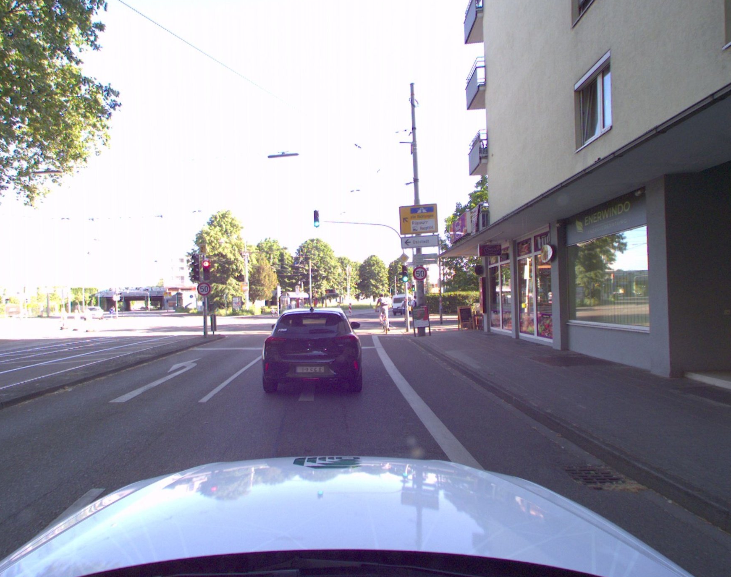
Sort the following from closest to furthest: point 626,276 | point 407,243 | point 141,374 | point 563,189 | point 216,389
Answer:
point 216,389 → point 563,189 → point 141,374 → point 626,276 → point 407,243

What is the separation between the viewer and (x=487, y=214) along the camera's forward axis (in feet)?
56.8

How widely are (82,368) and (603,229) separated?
1195 cm

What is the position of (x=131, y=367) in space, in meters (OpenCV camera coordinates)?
(-5.65, 1.87, 9.17)

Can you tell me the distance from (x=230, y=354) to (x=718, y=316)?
10.7 m

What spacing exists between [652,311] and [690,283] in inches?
25.0

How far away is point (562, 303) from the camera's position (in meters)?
10.5

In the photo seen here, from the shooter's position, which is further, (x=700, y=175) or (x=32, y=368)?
(x=32, y=368)

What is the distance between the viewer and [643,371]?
749cm

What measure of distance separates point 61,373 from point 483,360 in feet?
29.4

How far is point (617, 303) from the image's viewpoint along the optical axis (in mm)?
9545

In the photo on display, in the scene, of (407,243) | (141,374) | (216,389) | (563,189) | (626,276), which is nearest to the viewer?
(216,389)

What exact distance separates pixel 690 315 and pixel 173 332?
21.2 m

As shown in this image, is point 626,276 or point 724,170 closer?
point 724,170

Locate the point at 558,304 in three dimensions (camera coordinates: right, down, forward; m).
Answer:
(4.66, 0.42, 10.63)

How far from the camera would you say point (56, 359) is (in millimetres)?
10838

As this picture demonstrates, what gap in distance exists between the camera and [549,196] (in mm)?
8088

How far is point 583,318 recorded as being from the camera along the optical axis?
34.5 feet

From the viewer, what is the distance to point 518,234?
1279 centimetres

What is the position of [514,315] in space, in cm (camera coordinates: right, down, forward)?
(467, 89, 1363)

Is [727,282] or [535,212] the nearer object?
[727,282]

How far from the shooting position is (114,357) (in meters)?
10.9

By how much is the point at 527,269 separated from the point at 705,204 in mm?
6558
